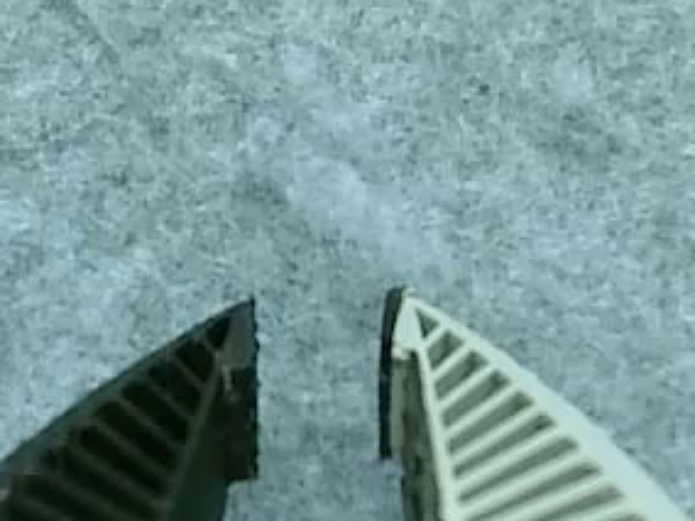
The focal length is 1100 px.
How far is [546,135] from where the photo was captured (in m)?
0.127

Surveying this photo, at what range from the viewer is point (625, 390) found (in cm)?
12.7

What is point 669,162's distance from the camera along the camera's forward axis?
5.01 inches

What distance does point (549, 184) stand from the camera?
0.419 feet

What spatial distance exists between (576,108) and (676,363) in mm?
31

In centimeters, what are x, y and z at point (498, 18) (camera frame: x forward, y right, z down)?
(12.7, 1.7, -2.8)

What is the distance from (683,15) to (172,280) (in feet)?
0.219

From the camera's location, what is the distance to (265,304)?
129 mm

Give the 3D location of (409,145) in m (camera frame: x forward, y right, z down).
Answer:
(0.127, 0.007, -0.013)

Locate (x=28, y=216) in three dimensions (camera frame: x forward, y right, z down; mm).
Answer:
(129, -38, -5)

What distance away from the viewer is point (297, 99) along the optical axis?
12.7 centimetres

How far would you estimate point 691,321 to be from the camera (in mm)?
127

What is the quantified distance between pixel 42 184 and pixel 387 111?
0.041m

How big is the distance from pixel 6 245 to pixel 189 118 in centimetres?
2.6

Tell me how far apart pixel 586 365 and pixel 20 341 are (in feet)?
0.215

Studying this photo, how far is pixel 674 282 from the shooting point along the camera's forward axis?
12.7cm

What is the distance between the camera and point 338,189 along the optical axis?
0.416ft
